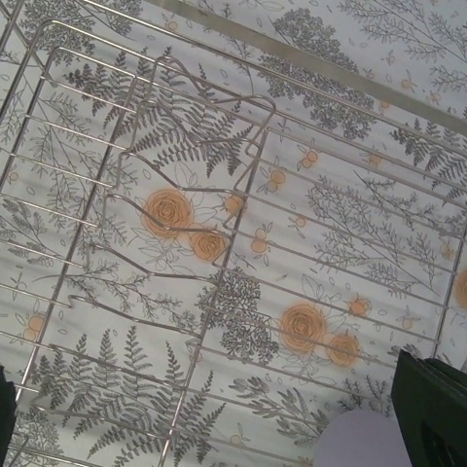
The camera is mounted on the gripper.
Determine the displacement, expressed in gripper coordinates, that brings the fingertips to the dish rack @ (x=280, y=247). Move the gripper 5.5 centimetres to the right, 8.7 centimetres down and 24.3 centimetres forward.
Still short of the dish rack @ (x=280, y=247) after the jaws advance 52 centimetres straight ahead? no
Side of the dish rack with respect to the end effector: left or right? Confirmed: right.
